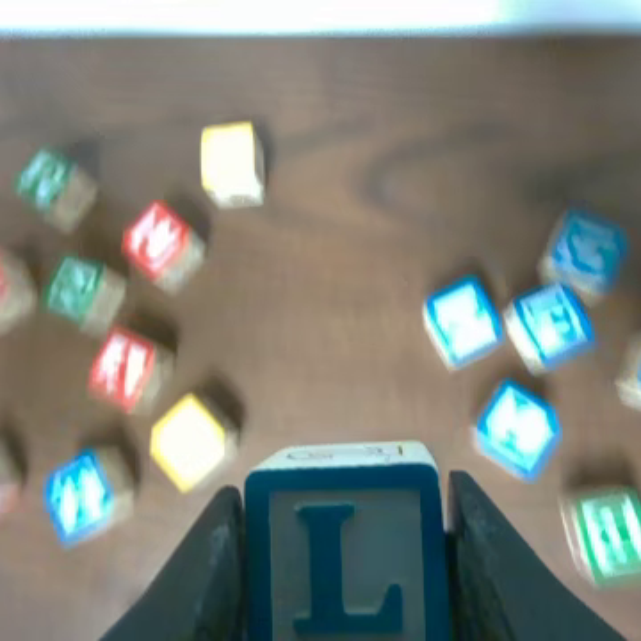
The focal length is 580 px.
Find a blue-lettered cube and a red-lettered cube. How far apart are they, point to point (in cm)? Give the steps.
Blue-lettered cube: pixel (460, 314), depth ≈ 29.4 cm
Red-lettered cube: pixel (130, 373), depth ≈ 30.9 cm
Difference in the image plane ≈ 17.5 cm
Depth difference = 30.9 − 29.4 = 1.5 cm
Straight-line distance = √(difference in the image plane² + depth difference²) = √(17.5² + 1.5²) = 17.6 cm
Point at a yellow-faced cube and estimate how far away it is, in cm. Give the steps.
Pixel: (194, 433)
Opposite edges: (164, 469), (219, 413)
Apparent span = √((219 − 164)² + (469 − 413)²) = 78 px
Real span ≈ 3.9 cm
Depth = focal length × real span ÷ apparent span = 580 × 3.9 ÷ 78 = 29.0 cm
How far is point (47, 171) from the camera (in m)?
0.339
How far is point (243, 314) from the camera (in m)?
0.340
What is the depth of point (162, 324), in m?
0.344
